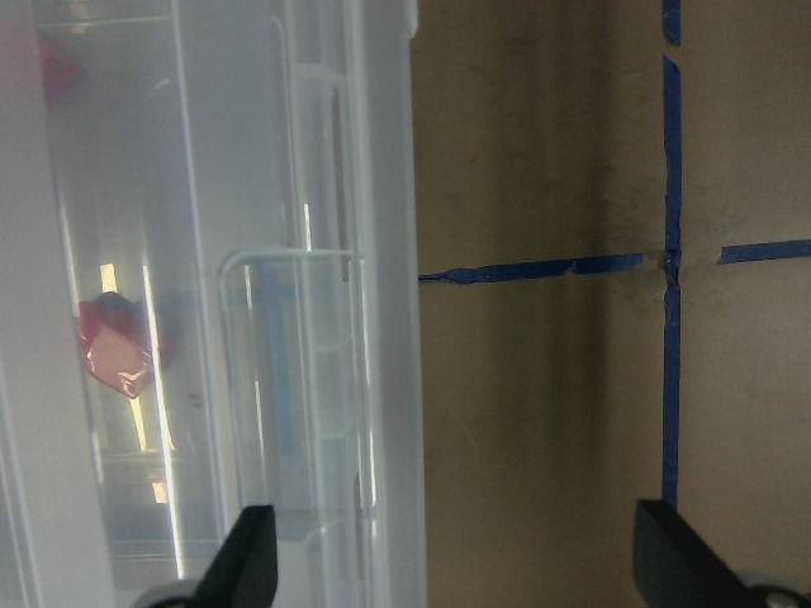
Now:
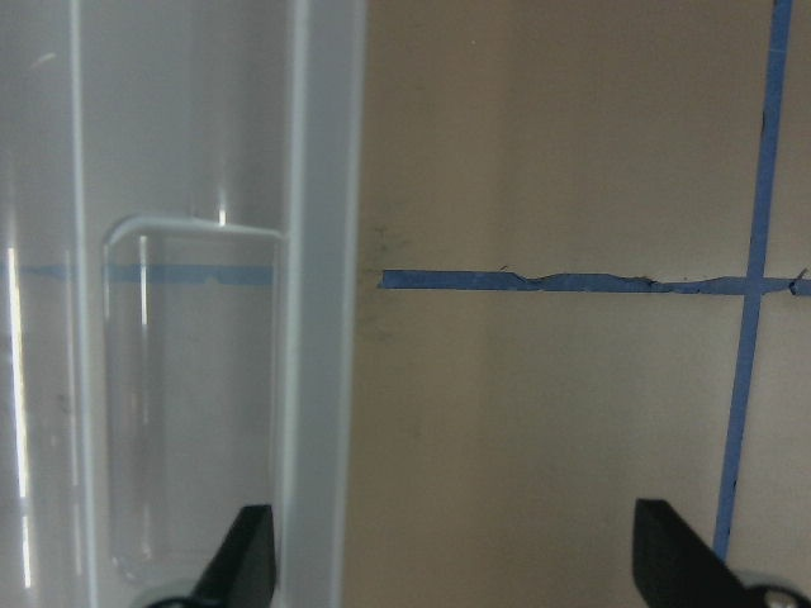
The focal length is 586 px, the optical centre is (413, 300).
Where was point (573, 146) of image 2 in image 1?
out of view
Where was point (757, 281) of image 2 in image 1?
out of view
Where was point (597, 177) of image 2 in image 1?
out of view
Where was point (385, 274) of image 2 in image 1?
[724, 250]
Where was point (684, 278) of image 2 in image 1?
out of view
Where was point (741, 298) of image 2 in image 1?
out of view
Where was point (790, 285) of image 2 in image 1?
out of view
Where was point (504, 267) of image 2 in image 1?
out of view
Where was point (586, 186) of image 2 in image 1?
out of view
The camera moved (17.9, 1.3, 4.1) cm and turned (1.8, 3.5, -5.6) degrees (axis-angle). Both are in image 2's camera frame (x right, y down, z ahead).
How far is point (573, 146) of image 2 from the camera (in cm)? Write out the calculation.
Match in image 1: out of view, so can't triangulate
Depth by eye ≈ 31.3 cm
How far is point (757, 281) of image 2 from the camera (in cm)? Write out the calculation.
Match in image 1: out of view, so can't triangulate
Depth by eye ≈ 33.1 cm
